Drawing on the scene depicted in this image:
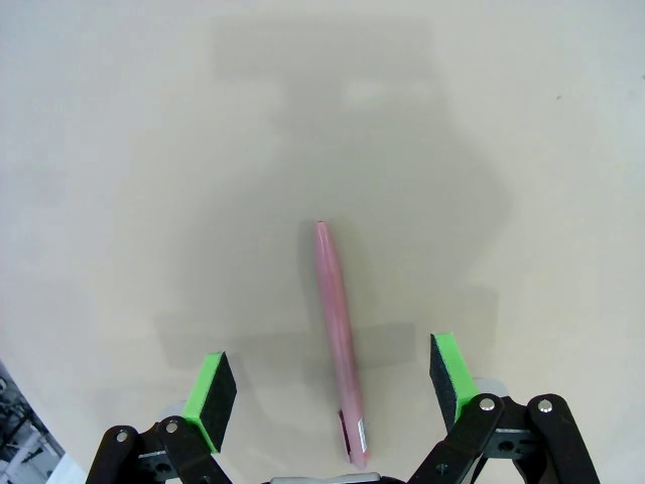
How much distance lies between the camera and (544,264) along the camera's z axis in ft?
0.46

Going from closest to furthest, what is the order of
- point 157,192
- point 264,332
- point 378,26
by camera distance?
point 378,26
point 157,192
point 264,332

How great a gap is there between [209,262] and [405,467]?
16.3cm

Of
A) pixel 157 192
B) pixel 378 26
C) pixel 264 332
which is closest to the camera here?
pixel 378 26

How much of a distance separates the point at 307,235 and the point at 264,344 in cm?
5.5

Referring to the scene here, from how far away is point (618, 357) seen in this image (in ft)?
0.52

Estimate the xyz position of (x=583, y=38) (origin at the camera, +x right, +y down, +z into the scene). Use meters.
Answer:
(0.104, -0.086, 0.103)

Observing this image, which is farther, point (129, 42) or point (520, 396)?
point (520, 396)

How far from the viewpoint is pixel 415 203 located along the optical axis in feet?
0.43

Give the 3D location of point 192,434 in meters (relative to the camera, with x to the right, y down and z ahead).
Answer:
(-0.037, 0.051, 0.088)

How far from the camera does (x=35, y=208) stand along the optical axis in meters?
0.14

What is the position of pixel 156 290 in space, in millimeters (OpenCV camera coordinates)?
(-76, 17, 151)

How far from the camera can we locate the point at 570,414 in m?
0.08

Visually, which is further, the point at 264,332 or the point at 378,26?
the point at 264,332

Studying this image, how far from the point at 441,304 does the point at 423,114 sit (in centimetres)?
7.7

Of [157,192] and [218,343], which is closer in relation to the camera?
[157,192]

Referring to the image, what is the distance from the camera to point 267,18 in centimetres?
11.0

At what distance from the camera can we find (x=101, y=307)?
0.16 m

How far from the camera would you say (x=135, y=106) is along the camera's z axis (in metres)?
0.12

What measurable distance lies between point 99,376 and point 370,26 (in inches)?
8.68

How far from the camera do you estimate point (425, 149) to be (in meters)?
0.12

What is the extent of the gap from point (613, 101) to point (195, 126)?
6.80 inches

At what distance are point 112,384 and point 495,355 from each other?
207 millimetres
